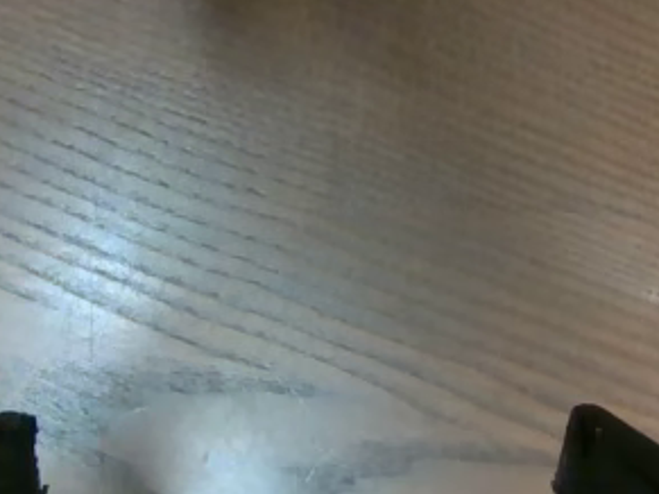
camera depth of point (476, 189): 23 centimetres
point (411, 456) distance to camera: 25 centimetres
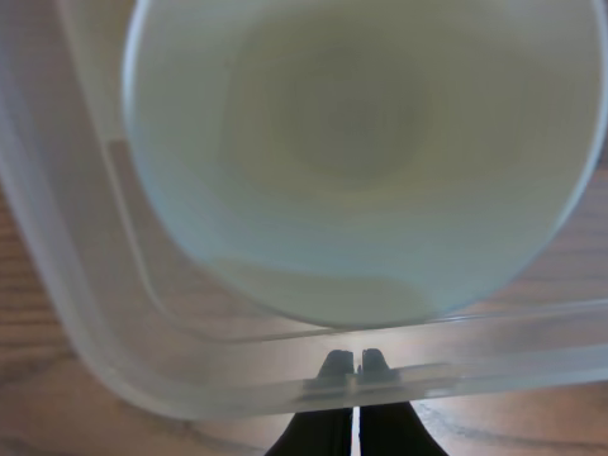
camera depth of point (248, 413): 19 centimetres
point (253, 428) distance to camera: 19 centimetres
